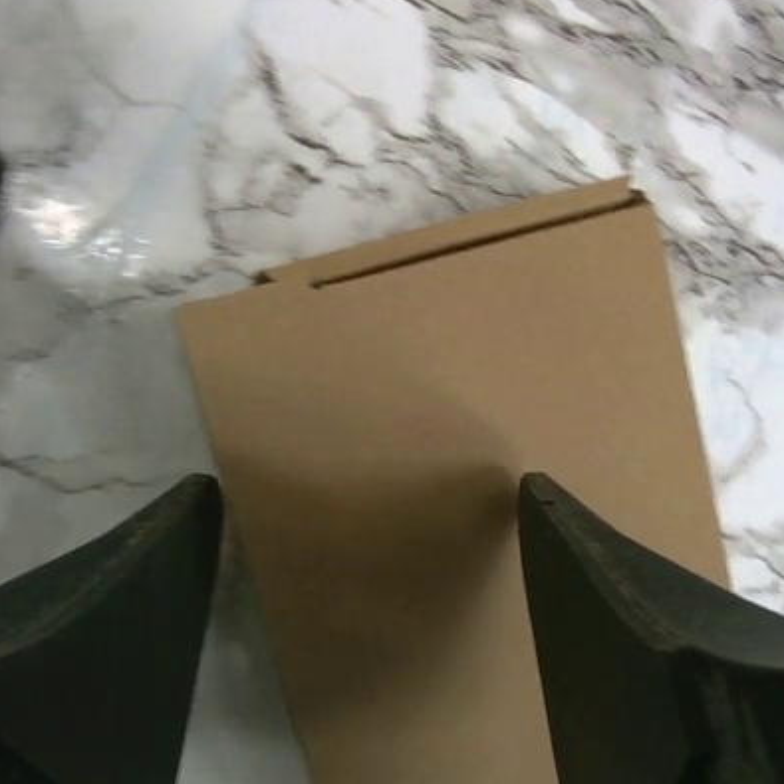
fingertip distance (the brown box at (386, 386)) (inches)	0.9
